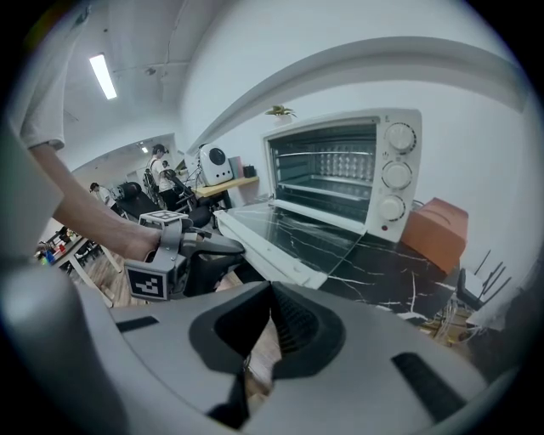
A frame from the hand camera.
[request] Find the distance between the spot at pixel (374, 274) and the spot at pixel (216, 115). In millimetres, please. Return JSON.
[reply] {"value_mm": 1928}
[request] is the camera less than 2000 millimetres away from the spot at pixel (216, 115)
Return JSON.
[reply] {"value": true}
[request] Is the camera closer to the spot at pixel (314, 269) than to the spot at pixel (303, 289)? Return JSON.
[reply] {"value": false}
